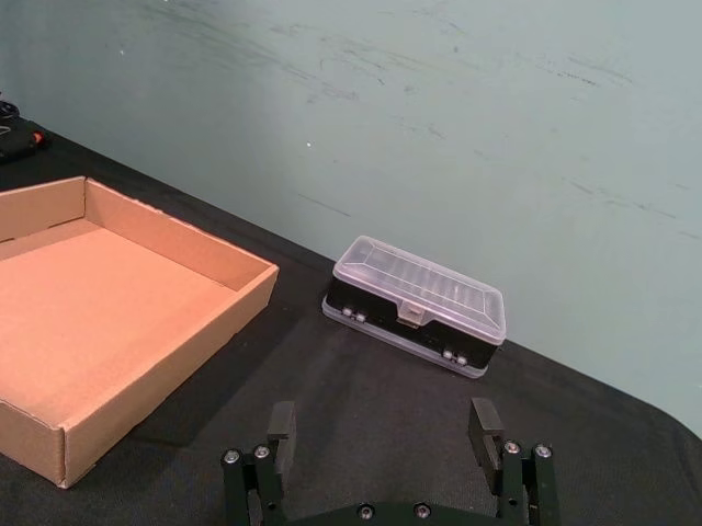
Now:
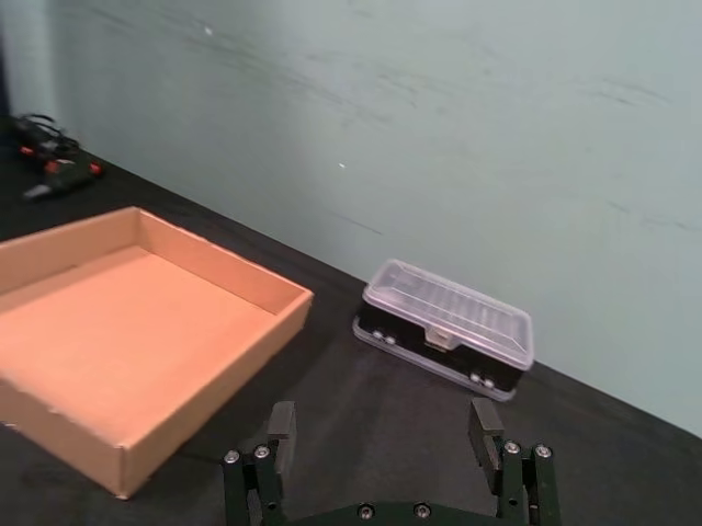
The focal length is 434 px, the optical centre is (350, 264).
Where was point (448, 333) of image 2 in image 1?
[420, 309]
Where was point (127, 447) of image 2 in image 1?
[68, 430]
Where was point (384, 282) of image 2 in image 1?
[354, 258]
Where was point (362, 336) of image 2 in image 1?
[331, 314]
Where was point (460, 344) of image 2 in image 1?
[433, 320]
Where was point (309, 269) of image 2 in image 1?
[275, 246]
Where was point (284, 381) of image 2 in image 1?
[249, 360]
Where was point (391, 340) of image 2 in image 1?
[361, 317]
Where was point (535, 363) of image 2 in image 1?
[505, 338]
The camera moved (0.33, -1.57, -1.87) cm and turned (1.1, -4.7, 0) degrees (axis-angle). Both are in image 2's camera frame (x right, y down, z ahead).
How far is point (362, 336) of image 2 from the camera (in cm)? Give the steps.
Same point in image 1: (331, 314)
Lens distortion: small
Without the rotation = (331, 314) rotated by (-1.1, 4.7, 0) degrees = (367, 322)
Parallax in y = 322 - 336 = -14 px
Pixels from centre = 322 - 264 = 58 px
Depth = (focal length * move down - pixels from centre * move ahead) / parallax = (434 * (-1.57) - 58 * (-1.87)) / (-14) = (-681.38 - (-108.46)) / (-14) = -572.92 / (-14) = 40.9 cm
